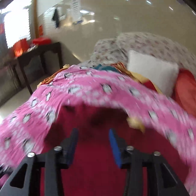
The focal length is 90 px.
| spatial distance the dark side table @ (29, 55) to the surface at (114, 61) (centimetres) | 129 |
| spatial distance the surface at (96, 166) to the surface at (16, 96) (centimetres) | 233 |
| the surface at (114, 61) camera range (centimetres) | 77 |
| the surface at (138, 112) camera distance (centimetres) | 29 |
